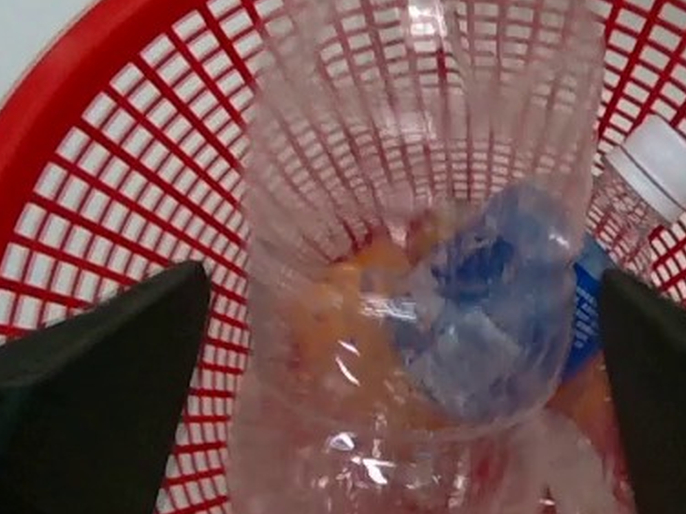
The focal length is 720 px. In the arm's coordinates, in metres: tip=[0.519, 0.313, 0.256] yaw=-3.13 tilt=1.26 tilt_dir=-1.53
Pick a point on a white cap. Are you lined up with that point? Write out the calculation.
White cap: at (668, 174)
Spot straight below the gripper: (453, 403)
Gap right in the picture ~ 0.080 m
Gap up in the picture ~ 0.058 m
Picture right, in the arm's axes = (cos(yaw), sin(yaw)) = (cos(-3.13), sin(-3.13)) = (-1.000, -0.012)
Picture up, in the arm's axes = (-sin(yaw), cos(yaw)) = (0.012, -1.000)
Move = gap right * picture right + gap up * picture up = 0.080 * (-1.000, -0.012) + 0.058 * (0.012, -1.000) = (-0.079, -0.059) m
Goal = tip + move = (0.519, 0.313) + (-0.079, -0.059) = (0.440, 0.254) m
Distance to move = sqrt((-0.079)**2 + (-0.059)**2) = 0.099 m
Lined up (within 0.02 m)? 0.099 >= 0.02, so no
